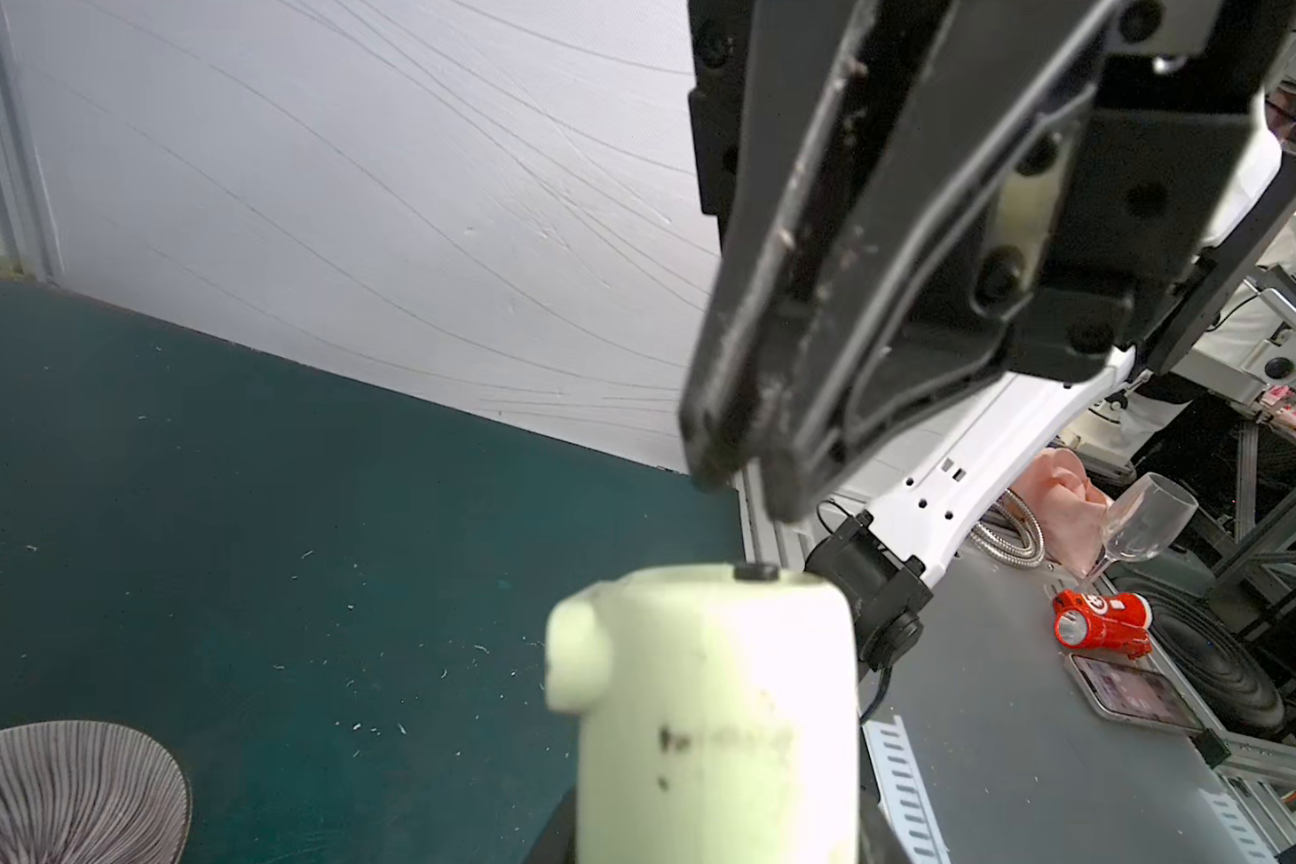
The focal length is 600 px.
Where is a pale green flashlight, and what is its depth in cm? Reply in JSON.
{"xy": [712, 756], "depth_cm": 6.8}
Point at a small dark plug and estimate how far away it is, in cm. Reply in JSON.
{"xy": [756, 572], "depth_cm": 7.7}
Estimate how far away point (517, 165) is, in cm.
56.2
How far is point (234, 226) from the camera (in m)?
0.585
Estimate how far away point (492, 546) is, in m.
0.496
